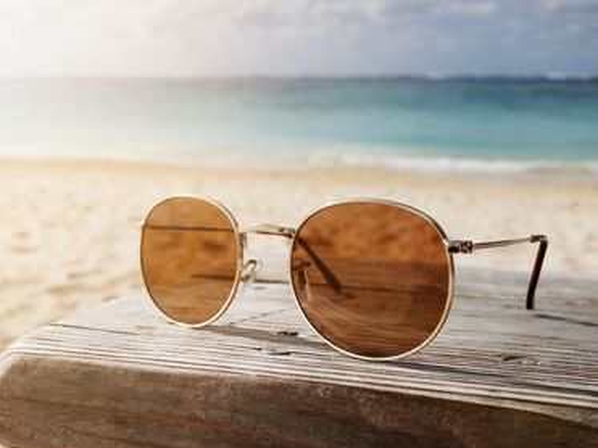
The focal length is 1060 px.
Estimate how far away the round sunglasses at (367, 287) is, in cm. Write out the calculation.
Edge pixels: (142, 274), (539, 279)
Actual span ≈ 12.4 cm
Span in the image = √((539 - 142)² + (279 - 274)²) = 397 px
Depth = focal length × actual span / span in the image = 1060 × 12.4 / 397 = 33.1 cm
